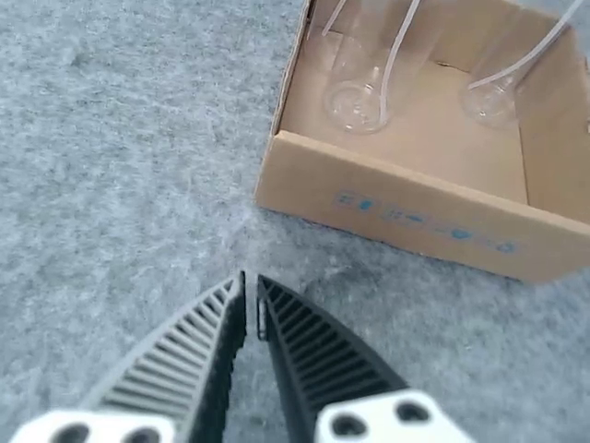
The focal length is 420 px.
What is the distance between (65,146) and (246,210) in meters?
0.102

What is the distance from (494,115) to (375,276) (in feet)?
0.561

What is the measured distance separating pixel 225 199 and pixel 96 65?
118 mm

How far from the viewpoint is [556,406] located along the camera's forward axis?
204 mm

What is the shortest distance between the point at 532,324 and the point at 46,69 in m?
0.307

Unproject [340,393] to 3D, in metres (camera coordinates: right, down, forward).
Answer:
(0.010, 0.035, 0.089)

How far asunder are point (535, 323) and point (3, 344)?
0.257 meters

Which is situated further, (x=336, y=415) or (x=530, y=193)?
(x=530, y=193)

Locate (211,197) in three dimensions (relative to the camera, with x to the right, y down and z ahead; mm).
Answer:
(-45, -17, 225)

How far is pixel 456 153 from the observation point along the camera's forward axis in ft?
0.942

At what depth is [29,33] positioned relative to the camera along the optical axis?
0.252 m

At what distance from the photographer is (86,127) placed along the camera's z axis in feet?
0.756

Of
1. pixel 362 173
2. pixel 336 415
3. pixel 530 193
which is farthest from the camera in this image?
pixel 530 193

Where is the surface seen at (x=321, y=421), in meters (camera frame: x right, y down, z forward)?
(0.005, 0.036, 0.078)

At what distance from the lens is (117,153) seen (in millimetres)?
227

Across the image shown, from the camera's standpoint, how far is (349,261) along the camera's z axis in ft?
0.731

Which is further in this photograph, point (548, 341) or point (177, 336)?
point (548, 341)

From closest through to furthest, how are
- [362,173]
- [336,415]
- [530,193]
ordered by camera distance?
1. [336,415]
2. [362,173]
3. [530,193]

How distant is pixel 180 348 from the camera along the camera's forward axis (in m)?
0.103

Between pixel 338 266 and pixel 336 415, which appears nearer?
pixel 336 415

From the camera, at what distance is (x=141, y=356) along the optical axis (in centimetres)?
10.0

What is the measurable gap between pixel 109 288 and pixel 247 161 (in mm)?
99

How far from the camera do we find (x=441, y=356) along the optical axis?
0.207m
